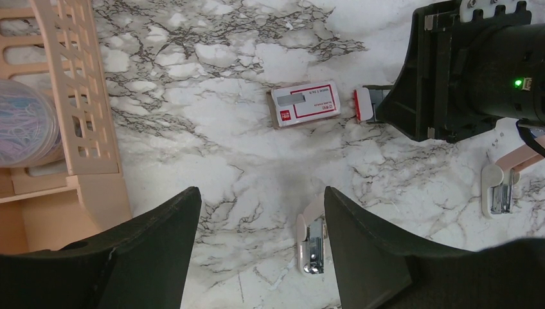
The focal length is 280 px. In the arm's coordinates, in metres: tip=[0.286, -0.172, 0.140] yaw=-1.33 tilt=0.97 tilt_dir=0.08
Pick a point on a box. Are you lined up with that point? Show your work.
Box: pixel (303, 103)
Going straight down, the gripper lands at: (237, 187)
Offset right in the image ≈ 0.062 m
Offset up in the image ≈ 0.082 m
Image right, in the arm's axes = (cos(yaw), sin(yaw)) = (cos(-1.33), sin(-1.33)) = (0.238, -0.971)
Image up, in the arm's axes = (-sin(yaw), cos(yaw)) = (0.971, 0.238)
Move = offset right * image right + offset up * image up = 0.062 * (0.238, -0.971) + 0.082 * (0.971, 0.238) = (0.094, -0.041) m
Goal = tip + move = (0.286, -0.172) + (0.094, -0.041) = (0.380, -0.213) m
Distance to move = sqrt(0.094^2 + (-0.041)^2) = 0.103 m
Lined up (within 0.02 m)? 0.103 >= 0.02, so no
